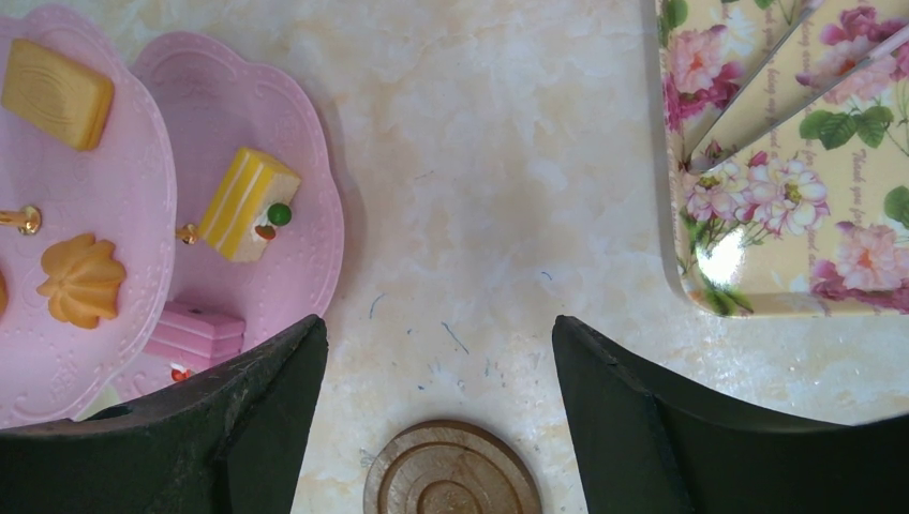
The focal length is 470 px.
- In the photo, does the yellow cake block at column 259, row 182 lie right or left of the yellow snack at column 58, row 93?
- right
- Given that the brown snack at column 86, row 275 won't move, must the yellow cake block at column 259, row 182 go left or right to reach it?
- left
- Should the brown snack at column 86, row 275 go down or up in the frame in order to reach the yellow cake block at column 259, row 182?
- up
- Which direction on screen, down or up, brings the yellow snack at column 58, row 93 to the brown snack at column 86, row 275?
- down
